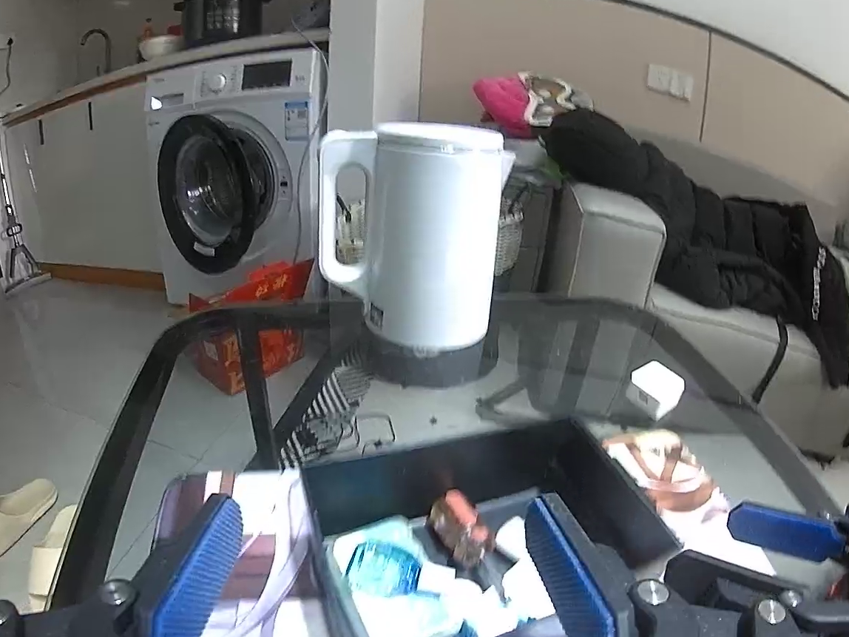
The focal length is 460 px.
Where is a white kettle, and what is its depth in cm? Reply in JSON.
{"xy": [425, 234], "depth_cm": 42.2}
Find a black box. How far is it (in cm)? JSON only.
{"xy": [461, 471], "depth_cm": 27.0}
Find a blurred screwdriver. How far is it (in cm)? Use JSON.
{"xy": [459, 530], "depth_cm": 25.9}
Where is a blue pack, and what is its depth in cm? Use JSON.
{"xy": [388, 567], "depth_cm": 23.0}
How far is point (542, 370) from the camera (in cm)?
45.5
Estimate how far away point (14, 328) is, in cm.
138.6
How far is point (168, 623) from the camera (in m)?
0.07
